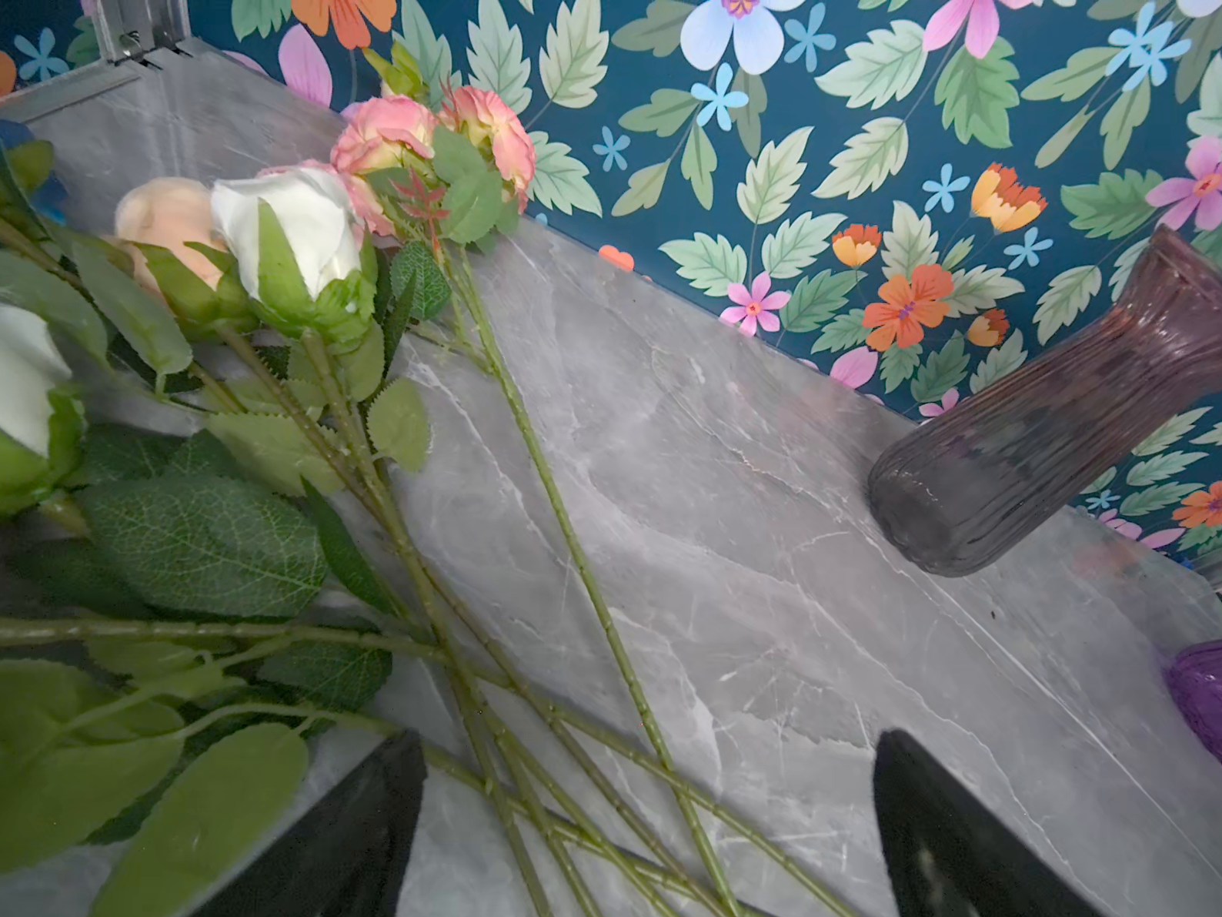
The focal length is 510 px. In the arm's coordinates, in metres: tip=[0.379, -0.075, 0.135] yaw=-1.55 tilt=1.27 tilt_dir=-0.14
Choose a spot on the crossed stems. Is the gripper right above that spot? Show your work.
Crossed stems: pixel (585, 576)
Going straight down, the gripper lands at: (494, 864)
Offset right in the picture ≈ 0.016 m
Offset up in the picture ≈ 0.104 m
Picture right, in the arm's axes = (cos(yaw), sin(yaw)) = (cos(-1.55), sin(-1.55)) = (0.021, -1.000)
Picture up, in the arm's axes = (-sin(yaw), cos(yaw)) = (1.000, 0.021)
Move = offset right · picture right + offset up · picture up = 0.016 · (0.021, -1.000) + 0.104 · (1.000, 0.021) = (0.104, -0.014) m
New position = tip + move = (0.379, -0.075) + (0.104, -0.014) = (0.483, -0.089) m
Length of the move = √(0.104² + (-0.014)²) = 0.105 m
Lined up (within 0.02 m)? 0.105 ≥ 0.02, so no
